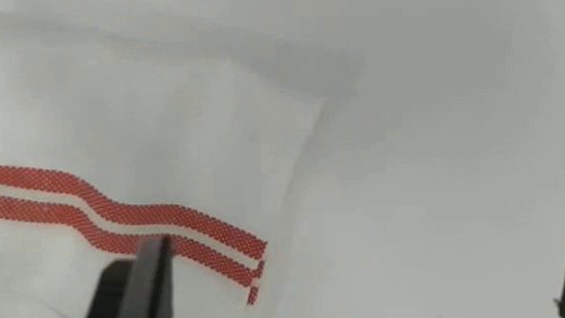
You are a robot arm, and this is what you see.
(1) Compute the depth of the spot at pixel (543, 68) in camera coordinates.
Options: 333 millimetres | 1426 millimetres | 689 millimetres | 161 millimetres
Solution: 333 millimetres
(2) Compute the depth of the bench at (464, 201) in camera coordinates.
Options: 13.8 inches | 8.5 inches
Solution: 13.8 inches
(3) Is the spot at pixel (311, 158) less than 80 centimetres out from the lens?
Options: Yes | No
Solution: Yes
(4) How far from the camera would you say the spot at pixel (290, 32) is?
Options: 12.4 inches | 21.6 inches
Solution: 12.4 inches
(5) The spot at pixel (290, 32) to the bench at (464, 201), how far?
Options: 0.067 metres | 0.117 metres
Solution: 0.117 metres
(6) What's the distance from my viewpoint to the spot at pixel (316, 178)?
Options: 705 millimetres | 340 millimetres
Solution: 340 millimetres
